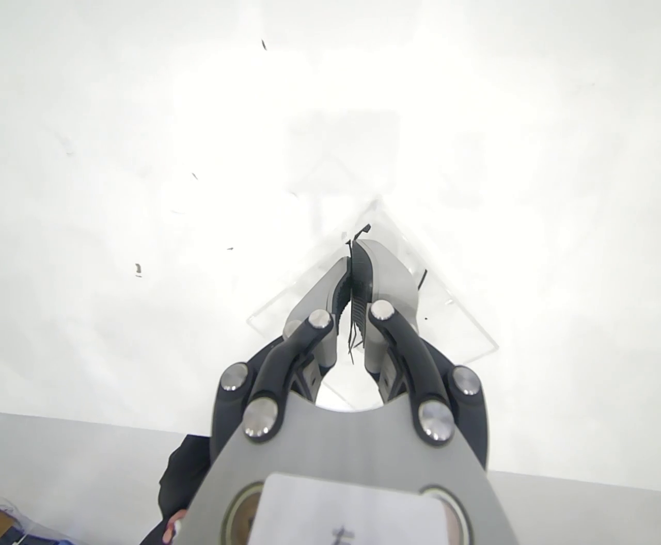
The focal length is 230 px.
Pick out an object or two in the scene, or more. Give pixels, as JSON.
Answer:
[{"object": "clear plastic tray", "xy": [465, 330]}, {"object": "thin black zip tie", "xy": [352, 330]}]

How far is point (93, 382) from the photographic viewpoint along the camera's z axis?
9.15 inches

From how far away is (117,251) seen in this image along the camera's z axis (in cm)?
16.4

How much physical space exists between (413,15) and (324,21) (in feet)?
0.126

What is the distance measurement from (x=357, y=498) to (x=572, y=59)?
0.169 metres

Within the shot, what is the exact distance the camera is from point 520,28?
0.096 meters

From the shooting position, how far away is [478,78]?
0.342 ft

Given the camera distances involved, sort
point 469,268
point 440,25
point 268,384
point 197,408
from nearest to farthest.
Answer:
point 268,384 < point 440,25 < point 469,268 < point 197,408

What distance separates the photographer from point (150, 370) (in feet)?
0.709

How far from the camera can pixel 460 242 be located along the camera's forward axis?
136 millimetres

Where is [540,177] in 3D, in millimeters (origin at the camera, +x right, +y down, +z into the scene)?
(98, -39, 118)

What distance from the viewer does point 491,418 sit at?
197 mm

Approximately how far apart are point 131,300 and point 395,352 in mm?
215

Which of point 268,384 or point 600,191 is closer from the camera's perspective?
point 268,384

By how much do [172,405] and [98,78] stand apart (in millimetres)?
278

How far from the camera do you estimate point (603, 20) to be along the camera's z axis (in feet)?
0.301

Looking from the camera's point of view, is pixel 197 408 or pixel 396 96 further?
pixel 197 408

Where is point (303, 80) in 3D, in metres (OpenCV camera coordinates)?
(-0.023, -0.084, 0.111)
